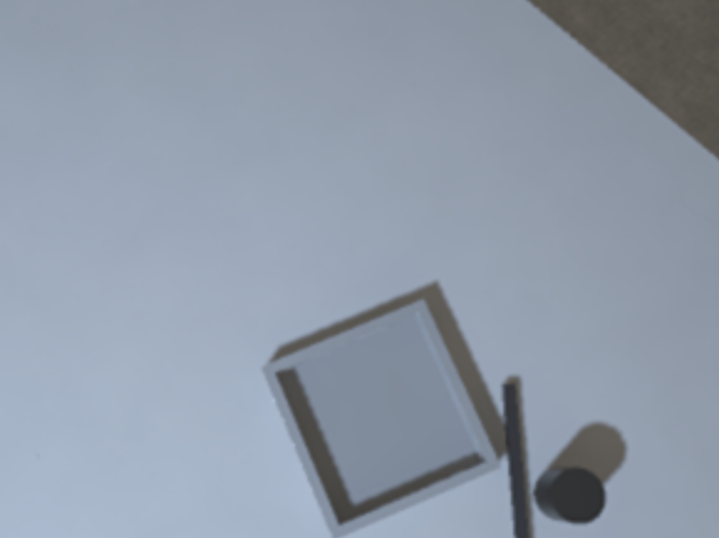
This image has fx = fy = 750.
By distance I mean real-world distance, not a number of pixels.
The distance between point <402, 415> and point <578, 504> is 128 millimetres.
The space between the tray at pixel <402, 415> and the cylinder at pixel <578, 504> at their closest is 30 millimetres.
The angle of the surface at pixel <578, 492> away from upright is 90 deg.
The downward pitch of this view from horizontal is 74 deg.
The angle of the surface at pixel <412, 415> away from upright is 90 deg.
